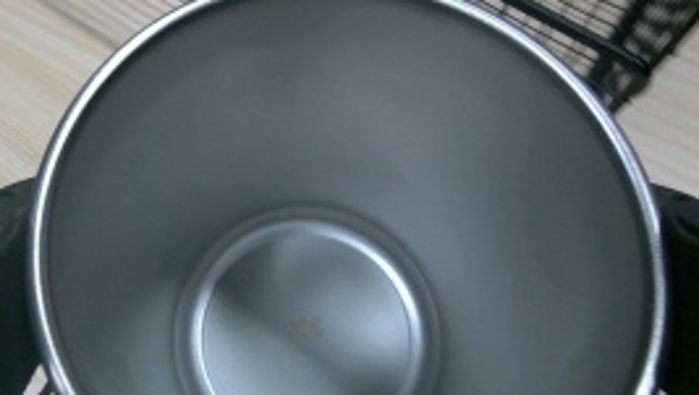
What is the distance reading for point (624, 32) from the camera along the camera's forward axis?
0.963 feet

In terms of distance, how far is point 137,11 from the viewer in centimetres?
28.7

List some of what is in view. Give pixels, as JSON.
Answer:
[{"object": "steel cup", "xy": [339, 236]}]

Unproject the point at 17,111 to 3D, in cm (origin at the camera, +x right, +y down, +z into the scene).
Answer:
(-16.5, -4.2, 26.2)

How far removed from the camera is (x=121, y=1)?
28.9 centimetres

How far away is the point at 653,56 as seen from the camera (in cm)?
17.4

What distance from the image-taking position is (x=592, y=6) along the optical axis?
30.6cm

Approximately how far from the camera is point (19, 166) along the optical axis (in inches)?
9.93

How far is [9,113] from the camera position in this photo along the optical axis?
261 mm

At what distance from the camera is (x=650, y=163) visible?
278mm
